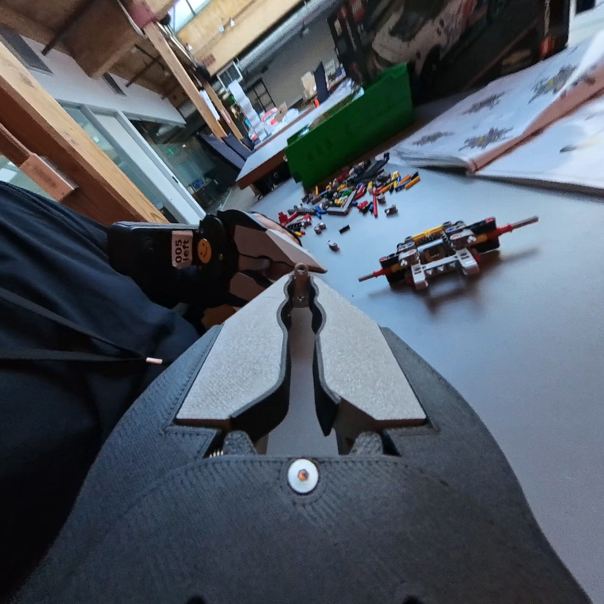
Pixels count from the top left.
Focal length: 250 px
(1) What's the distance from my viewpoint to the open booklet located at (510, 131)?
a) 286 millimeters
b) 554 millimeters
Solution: a)
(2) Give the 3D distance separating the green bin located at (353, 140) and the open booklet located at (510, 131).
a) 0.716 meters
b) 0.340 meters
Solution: b)
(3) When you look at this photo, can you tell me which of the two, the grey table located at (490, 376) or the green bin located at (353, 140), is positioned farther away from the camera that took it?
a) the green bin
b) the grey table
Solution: a)
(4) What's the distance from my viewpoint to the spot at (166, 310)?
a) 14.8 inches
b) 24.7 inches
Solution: a)
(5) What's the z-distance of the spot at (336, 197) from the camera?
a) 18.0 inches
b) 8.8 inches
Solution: a)
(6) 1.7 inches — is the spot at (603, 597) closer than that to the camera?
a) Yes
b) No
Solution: b)
